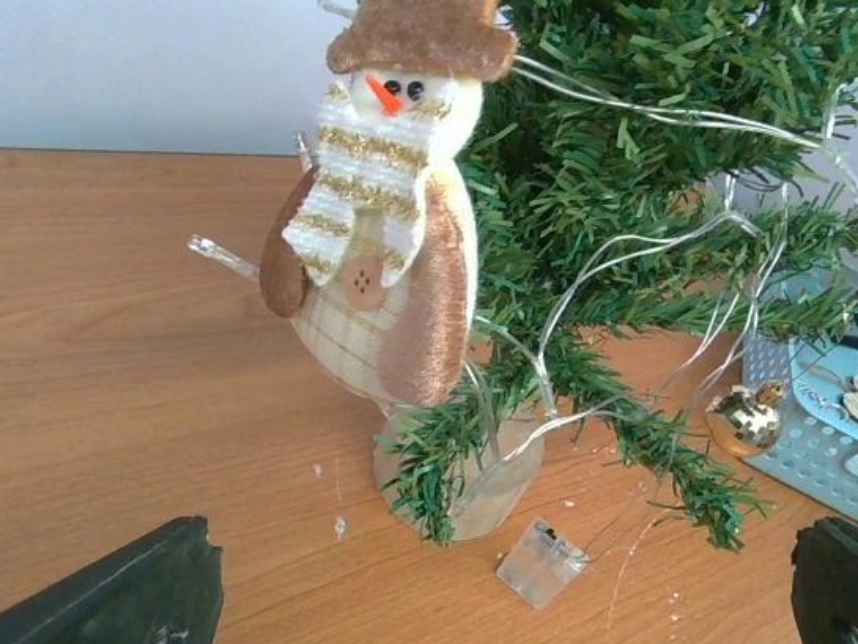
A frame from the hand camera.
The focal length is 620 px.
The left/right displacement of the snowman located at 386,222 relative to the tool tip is three centimetres left.
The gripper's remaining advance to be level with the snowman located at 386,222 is eight centimetres.
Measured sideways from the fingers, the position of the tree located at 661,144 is five centimetres right.
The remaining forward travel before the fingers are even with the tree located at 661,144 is fourteen centimetres.
